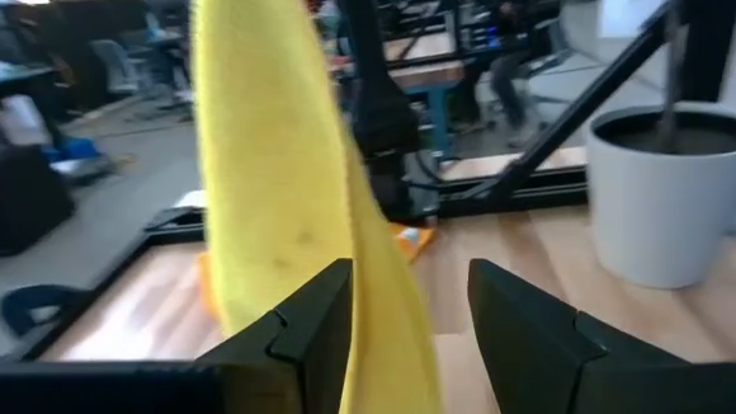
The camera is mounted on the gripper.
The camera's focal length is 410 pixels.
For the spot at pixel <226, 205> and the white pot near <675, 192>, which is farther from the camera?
The white pot near <675, 192>.
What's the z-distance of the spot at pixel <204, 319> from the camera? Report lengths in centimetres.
45.7 cm.
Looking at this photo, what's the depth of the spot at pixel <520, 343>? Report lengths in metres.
0.076 m.
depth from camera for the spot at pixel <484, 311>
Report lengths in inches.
3.6 in.
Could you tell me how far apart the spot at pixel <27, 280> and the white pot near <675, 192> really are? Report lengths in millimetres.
2955 mm.
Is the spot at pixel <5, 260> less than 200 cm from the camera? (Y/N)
N.
